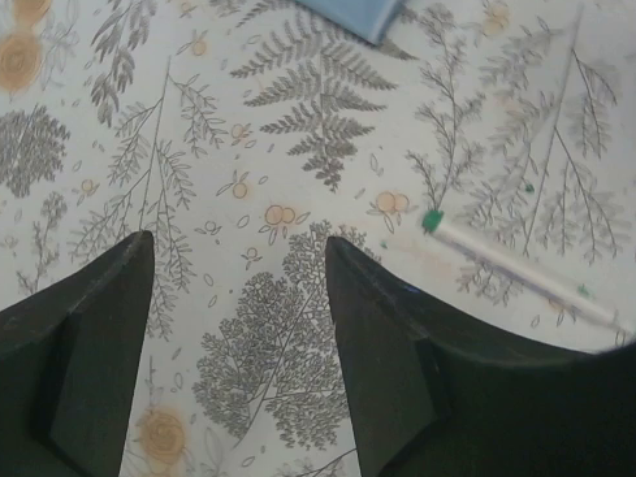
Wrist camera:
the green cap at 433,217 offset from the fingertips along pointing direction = 2.9 in
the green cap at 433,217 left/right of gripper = right
